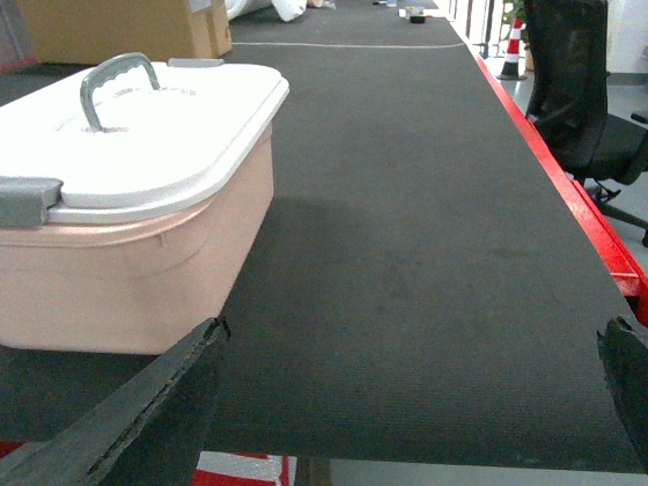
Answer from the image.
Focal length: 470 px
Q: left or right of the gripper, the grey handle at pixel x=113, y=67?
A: left
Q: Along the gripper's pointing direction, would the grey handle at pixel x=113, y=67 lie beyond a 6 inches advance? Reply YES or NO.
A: YES
